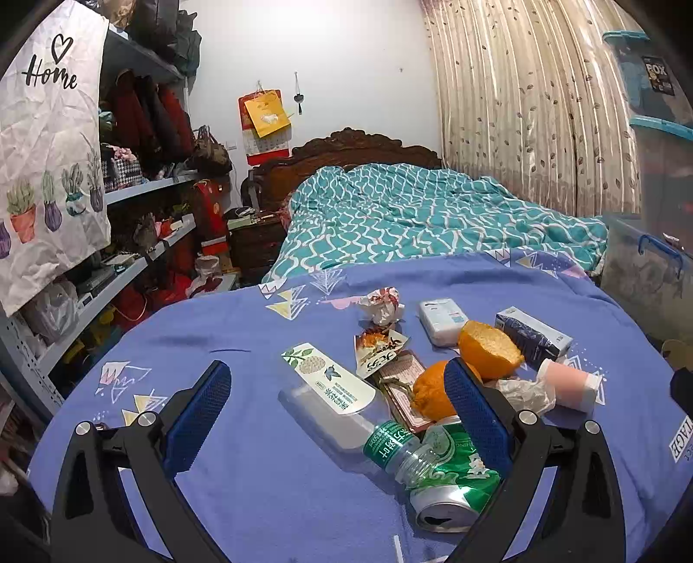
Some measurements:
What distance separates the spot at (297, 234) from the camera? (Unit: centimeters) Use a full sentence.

The estimated depth of the spot at (297, 234) from the camera is 107.5 cm.

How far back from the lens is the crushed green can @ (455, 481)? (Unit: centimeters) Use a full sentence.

The z-distance from the camera to the crushed green can @ (455, 481) is 14.4 cm.

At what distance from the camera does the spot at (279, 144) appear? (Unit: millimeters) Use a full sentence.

In this image, the depth of the spot at (279, 144) is roughly 1984 mm.

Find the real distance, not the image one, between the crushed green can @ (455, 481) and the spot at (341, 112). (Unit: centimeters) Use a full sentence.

distance from the crushed green can @ (455, 481) to the spot at (341, 112) is roughly 246.3 cm

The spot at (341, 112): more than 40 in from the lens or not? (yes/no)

yes

